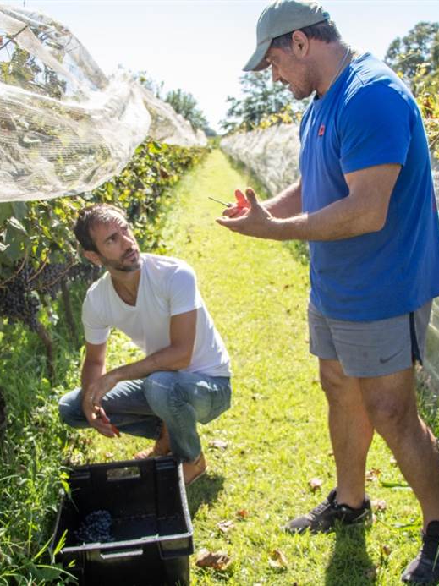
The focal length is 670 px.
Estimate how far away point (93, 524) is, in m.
2.918
